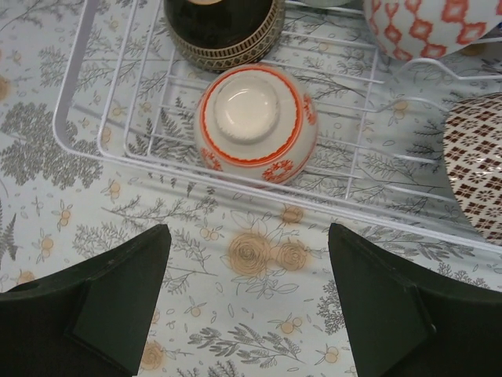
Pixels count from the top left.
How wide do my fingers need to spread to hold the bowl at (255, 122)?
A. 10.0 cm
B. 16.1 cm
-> A
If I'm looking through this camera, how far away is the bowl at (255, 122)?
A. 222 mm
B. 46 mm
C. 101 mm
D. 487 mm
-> A
